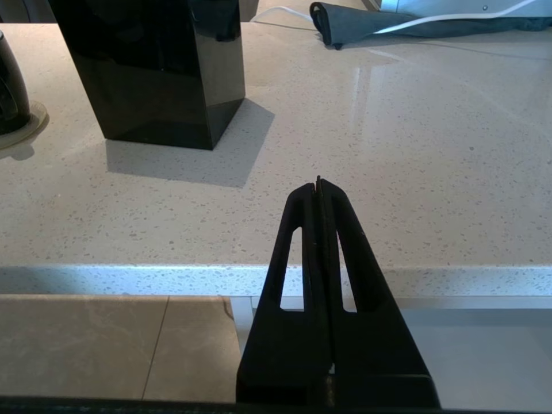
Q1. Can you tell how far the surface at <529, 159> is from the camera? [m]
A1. about 0.381 metres

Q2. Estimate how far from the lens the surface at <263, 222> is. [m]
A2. about 0.319 metres

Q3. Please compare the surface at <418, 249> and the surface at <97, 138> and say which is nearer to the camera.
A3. the surface at <418, 249>

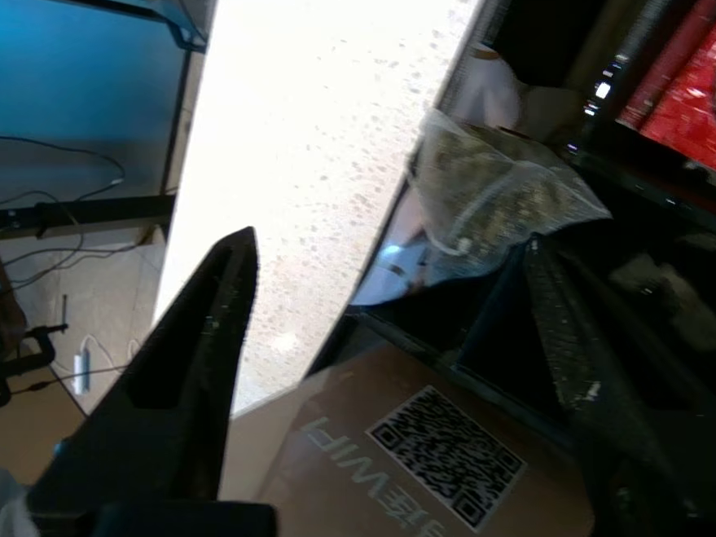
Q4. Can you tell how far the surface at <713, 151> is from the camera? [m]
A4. about 0.160 metres

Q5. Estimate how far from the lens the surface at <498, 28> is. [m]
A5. about 0.151 metres

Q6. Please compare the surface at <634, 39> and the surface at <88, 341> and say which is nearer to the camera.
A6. the surface at <634, 39>

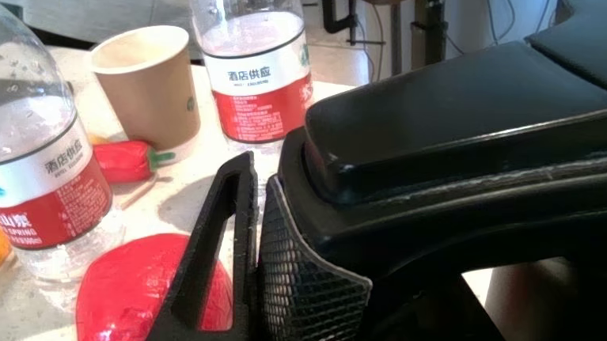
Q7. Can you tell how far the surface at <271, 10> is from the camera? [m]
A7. about 0.299 metres

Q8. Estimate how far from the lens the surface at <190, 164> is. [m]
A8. about 0.430 metres

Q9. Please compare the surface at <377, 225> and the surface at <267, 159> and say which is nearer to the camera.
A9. the surface at <377, 225>

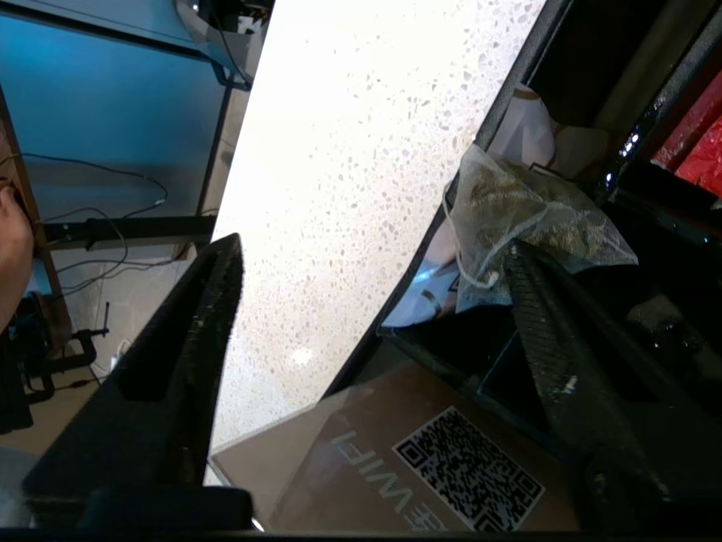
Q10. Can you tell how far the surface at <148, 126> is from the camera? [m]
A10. about 1.598 metres

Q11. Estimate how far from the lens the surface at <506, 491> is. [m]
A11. about 0.179 metres

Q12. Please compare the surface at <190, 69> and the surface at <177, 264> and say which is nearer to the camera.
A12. the surface at <190, 69>

